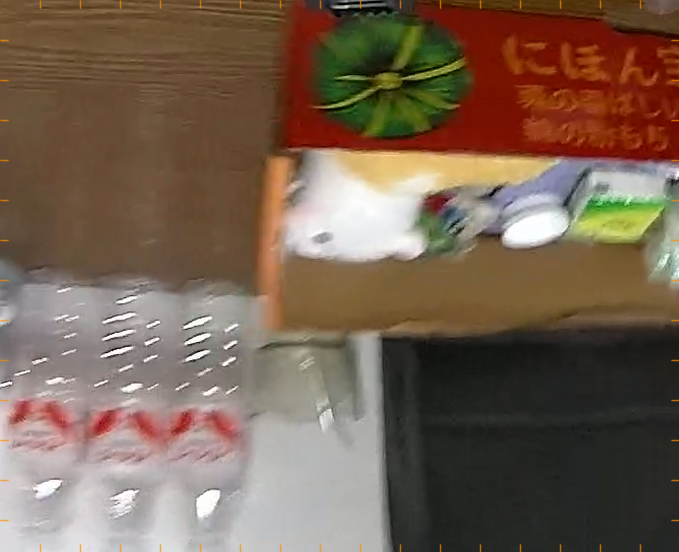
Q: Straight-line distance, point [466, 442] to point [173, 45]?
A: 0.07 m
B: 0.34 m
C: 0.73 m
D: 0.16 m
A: B
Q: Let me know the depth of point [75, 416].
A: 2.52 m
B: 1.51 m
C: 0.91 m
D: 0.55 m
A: D
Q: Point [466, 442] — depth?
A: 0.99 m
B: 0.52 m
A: B
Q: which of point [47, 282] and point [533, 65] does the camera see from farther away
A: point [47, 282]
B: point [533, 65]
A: A
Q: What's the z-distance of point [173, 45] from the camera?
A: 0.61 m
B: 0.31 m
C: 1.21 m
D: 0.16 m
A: B
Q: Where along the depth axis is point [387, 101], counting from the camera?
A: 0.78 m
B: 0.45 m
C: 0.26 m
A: C
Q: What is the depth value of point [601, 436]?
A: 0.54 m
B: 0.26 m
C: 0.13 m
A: A
